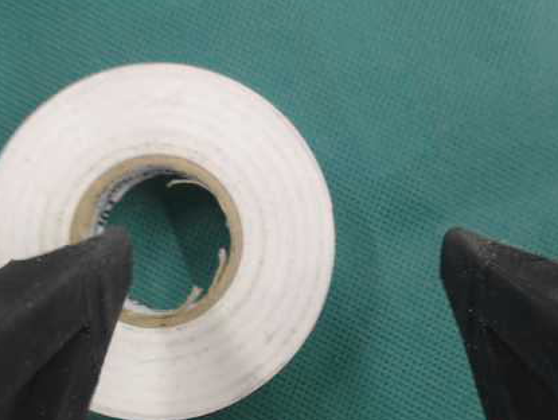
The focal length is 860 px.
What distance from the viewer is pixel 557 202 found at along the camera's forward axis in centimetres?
19.8

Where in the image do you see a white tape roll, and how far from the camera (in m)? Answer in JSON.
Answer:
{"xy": [153, 237], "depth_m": 0.197}

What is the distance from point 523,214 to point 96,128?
0.098 meters

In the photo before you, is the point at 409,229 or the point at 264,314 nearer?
the point at 264,314

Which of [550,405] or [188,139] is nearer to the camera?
[550,405]

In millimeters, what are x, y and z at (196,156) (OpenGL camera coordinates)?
(-17, 11, -178)

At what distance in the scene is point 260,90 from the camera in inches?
7.85

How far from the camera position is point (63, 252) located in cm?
14.3

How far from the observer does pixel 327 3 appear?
0.201 metres

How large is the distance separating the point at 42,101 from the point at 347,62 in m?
0.072

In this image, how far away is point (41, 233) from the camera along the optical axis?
178 millimetres

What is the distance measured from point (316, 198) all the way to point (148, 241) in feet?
0.144

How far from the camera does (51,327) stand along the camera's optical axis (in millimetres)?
121

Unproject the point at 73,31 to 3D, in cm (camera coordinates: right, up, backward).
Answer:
(-4.8, 4.2, -20.1)

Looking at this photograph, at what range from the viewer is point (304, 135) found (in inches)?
7.82

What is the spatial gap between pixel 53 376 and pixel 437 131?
106 millimetres

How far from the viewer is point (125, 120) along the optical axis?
0.179m

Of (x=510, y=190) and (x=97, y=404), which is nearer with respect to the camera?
(x=97, y=404)
